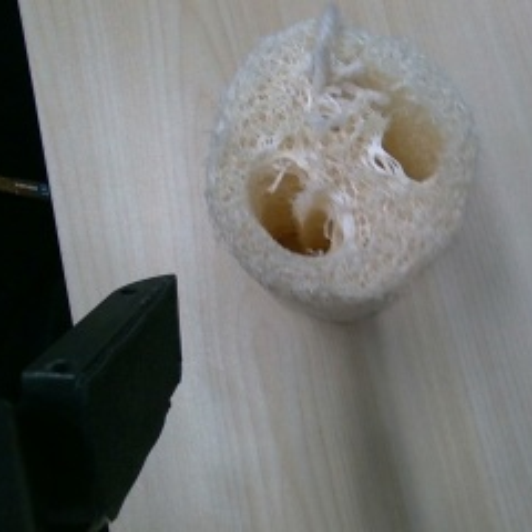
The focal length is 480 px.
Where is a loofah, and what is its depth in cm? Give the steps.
Location: (340, 167)
Edges: (245, 264), (427, 62)
Size in the image = √((427 - 245)² + (264 - 62)²) = 272 px
True size ≈ 5.9 cm
Depth = focal length · true size / size in the image = 480 · 5.9 / 272 = 10.4 cm
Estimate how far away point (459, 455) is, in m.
0.17
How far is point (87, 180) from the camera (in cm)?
19.2
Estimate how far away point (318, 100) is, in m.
0.10
